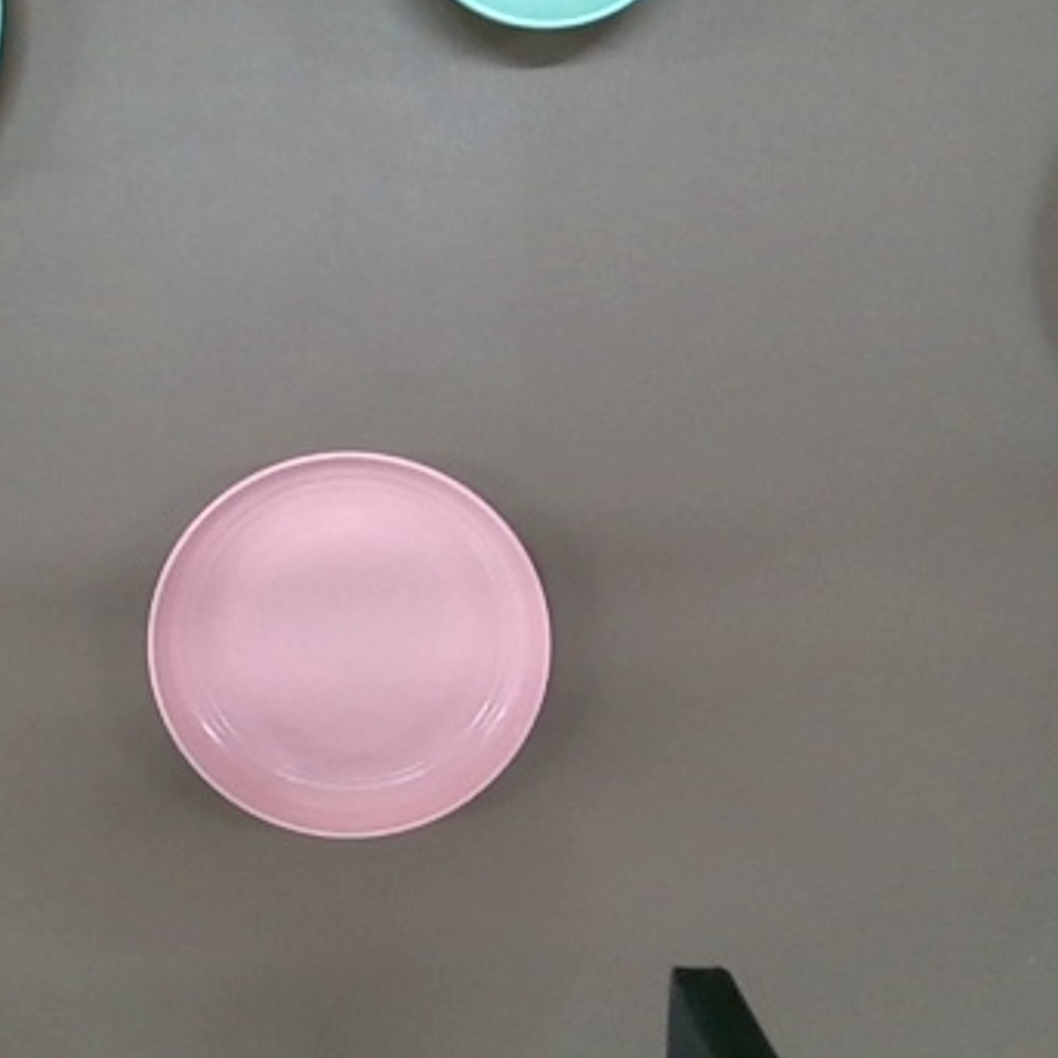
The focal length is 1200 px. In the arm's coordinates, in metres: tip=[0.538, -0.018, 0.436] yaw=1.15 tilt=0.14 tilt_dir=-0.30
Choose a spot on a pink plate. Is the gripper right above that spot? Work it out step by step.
Pink plate: at (347, 646)
Spot straight below the gripper: (357, 468)
Error right in the image ≈ -0.008 m
Error up in the image ≈ -0.091 m
Image right, in the arm's axes = (cos(yaw), sin(yaw)) = (cos(1.15), sin(1.15)) = (0.408, 0.913)
Image up, in the arm's axes = (-sin(yaw), cos(yaw)) = (-0.913, 0.408)
Move = error right × image right + error up × image up = -0.008 × (0.408, 0.913) + (-0.091) × (-0.913, 0.408) = (0.080, -0.044) m
New position = tip + move = (0.538, -0.018) + (0.080, -0.044) = (0.618, -0.062) m
Distance to move = √(0.080² + (-0.044)²) = 0.091 m
Lined up (within 0.02 m)? 0.091 ≥ 0.02, so no
